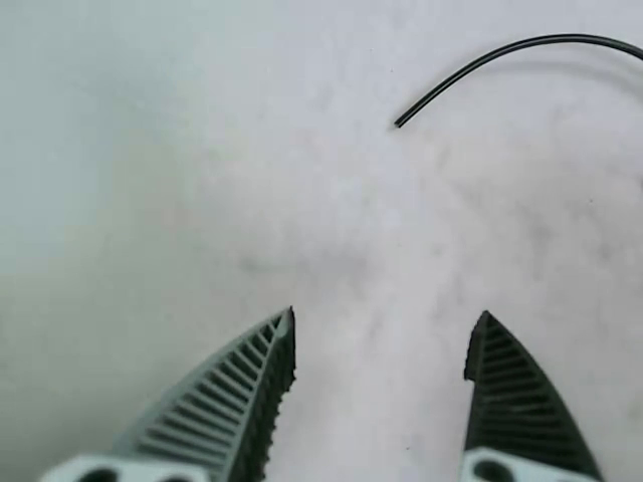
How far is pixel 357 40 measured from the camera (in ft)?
0.574

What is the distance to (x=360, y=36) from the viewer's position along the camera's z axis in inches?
6.90

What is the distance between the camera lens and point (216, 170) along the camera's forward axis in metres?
0.169

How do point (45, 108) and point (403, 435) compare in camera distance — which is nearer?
point (403, 435)

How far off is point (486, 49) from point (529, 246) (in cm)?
7.5

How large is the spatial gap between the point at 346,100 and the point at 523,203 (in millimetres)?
74

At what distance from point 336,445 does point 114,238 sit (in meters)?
0.106

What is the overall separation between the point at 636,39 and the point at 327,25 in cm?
11.7

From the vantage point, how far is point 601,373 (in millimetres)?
151

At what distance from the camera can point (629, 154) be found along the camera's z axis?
163 millimetres

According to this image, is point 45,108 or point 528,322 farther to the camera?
point 45,108

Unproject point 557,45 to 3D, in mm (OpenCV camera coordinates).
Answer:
(92, -71, 171)

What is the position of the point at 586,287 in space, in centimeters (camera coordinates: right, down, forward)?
(9.3, 1.7, 15.5)

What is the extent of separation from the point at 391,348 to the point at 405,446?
0.102 ft

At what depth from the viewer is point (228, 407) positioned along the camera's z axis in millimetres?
93

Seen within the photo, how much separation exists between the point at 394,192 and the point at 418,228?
0.016 metres

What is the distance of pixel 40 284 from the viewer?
0.166m

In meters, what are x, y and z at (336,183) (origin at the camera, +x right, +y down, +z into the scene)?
(0.009, -0.019, 0.166)

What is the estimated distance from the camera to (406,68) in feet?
0.565

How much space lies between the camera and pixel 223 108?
173 mm
